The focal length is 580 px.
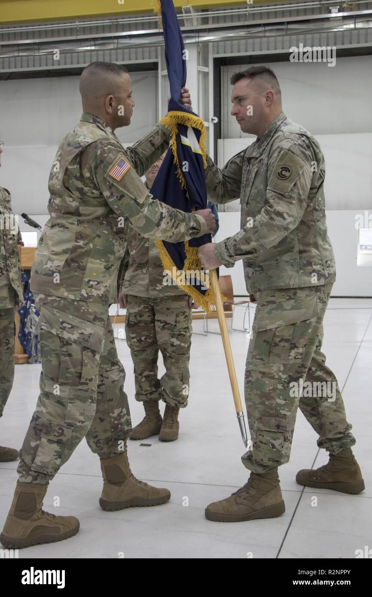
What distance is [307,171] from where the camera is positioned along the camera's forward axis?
2260 mm

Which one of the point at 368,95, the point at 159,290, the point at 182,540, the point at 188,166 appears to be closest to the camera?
the point at 182,540

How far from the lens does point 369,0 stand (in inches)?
399

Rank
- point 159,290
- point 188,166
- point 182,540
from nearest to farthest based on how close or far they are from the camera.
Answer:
point 182,540, point 188,166, point 159,290

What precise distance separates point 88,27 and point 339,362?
9857 mm

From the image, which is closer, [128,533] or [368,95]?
[128,533]

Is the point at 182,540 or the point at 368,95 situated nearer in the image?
the point at 182,540

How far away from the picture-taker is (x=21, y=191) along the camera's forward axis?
1401 centimetres

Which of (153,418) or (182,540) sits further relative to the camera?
(153,418)

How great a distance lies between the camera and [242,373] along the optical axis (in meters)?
5.23

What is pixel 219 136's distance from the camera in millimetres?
13375

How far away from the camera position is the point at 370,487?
267cm

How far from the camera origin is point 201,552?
2.06 metres

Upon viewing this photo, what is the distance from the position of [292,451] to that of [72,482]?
3.94ft

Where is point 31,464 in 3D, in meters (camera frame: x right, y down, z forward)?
(-0.56, 0.61, 2.12)

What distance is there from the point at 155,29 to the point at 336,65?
422 cm

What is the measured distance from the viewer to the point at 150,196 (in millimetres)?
2201

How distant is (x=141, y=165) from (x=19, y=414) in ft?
7.12

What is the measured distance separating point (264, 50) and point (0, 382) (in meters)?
11.3

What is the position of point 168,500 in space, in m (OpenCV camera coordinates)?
(-0.08, 0.89, 2.55)

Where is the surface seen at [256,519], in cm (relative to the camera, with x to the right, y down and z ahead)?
(28, 89, 235)

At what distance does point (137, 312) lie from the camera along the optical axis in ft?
11.4

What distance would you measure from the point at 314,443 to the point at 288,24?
32.9 ft
